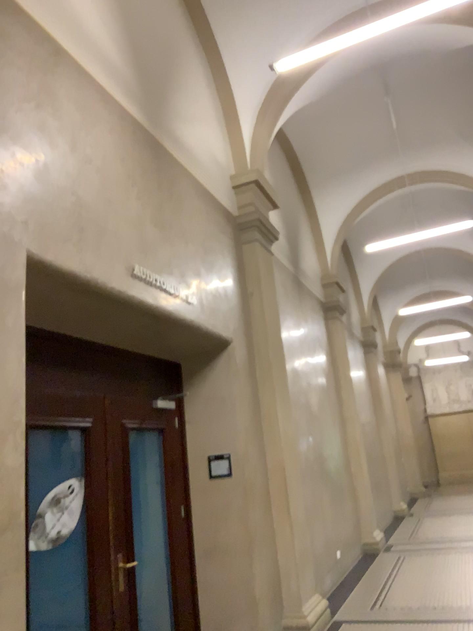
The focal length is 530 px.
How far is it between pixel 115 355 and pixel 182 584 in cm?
193

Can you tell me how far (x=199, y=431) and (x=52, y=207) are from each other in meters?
2.63

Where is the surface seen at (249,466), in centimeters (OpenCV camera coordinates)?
(10, 138, 482)

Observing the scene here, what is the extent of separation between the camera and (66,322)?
3.46 meters

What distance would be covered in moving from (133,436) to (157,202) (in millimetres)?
1830

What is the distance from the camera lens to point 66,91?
3268 mm

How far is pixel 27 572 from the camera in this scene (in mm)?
2891

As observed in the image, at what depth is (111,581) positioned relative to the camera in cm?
358

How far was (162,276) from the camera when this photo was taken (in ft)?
13.2

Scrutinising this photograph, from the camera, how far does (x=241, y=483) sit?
4.74 m

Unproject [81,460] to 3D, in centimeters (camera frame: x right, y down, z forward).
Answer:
(-103, 97, 352)

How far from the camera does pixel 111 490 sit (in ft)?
12.3

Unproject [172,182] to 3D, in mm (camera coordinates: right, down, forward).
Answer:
(-559, -1129, 4570)

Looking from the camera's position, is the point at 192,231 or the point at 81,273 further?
the point at 192,231

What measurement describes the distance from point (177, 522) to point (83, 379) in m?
1.54

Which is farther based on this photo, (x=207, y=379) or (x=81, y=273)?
(x=207, y=379)

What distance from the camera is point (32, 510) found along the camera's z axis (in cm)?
305

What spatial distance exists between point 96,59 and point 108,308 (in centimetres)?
174

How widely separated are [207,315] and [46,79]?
2271mm

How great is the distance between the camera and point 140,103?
4.26 meters
